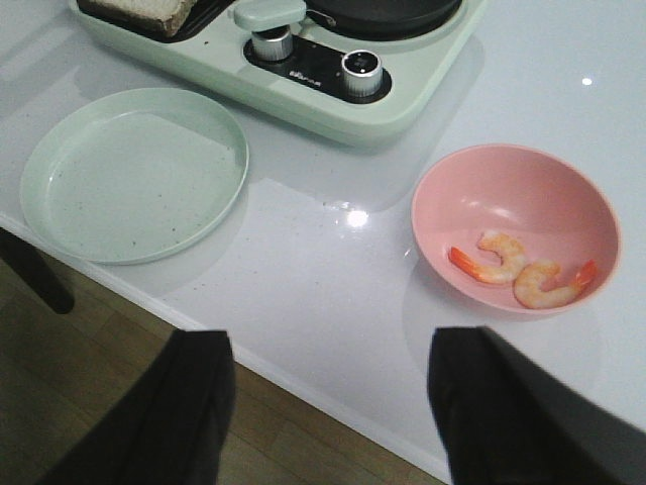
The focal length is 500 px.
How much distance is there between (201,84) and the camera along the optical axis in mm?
454

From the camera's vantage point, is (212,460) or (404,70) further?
(404,70)

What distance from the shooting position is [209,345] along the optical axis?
102 mm

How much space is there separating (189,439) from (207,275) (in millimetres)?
310

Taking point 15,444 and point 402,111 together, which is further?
point 15,444

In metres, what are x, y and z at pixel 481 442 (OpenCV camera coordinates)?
(0.026, 0.034, 0.080)

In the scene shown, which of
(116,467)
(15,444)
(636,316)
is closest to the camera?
(116,467)

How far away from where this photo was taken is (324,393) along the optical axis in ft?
1.093

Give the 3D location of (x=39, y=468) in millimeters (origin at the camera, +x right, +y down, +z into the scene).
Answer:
(-594, 503, 1060)

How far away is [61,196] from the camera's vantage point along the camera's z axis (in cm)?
42.1

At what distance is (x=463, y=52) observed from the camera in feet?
1.684

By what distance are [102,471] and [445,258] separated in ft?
1.073

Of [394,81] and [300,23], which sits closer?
[394,81]

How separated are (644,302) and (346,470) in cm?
80.9

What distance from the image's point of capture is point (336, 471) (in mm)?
1020

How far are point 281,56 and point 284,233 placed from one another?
14.9 cm

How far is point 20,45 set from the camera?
537mm

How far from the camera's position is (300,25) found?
1.461ft

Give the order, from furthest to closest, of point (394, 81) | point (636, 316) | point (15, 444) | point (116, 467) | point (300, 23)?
point (15, 444) → point (300, 23) → point (394, 81) → point (636, 316) → point (116, 467)

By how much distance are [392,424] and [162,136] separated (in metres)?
0.311

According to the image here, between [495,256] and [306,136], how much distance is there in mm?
194

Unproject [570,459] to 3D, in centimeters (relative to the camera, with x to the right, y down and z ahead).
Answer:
(3.5, 3.2, 7.0)

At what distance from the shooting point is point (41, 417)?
3.669 ft
